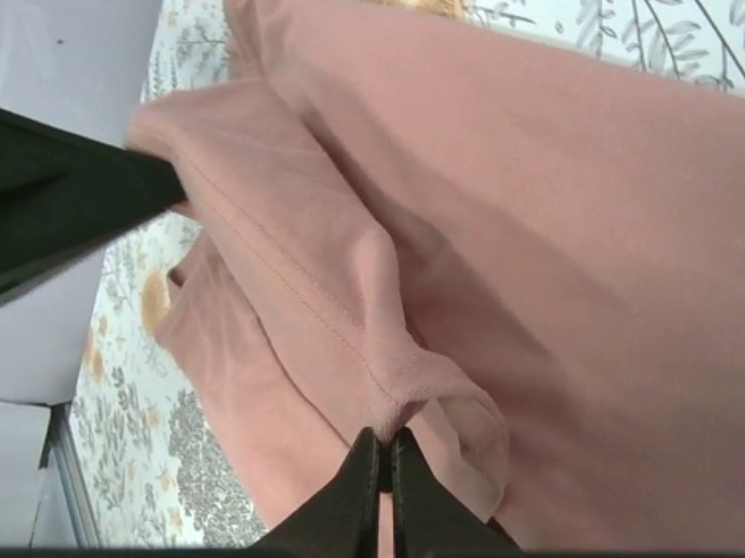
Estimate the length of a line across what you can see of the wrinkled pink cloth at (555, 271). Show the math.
Real span ≈ 12.7 cm
Edge pixels: (490, 514), (611, 66)
Apparent span = √((611 - 490)² + (514 - 66)²) = 464 px
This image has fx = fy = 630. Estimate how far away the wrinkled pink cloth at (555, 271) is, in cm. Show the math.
Distance = focal length · real span / apparent span = 630 · 12.7 / 464 = 17.2 cm
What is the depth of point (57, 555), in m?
0.034
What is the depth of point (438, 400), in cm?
14.9
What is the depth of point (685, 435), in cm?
14.7
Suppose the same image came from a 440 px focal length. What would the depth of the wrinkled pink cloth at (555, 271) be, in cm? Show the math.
Distance = focal length · real span / apparent span = 440 · 12.7 / 464 = 12.0 cm
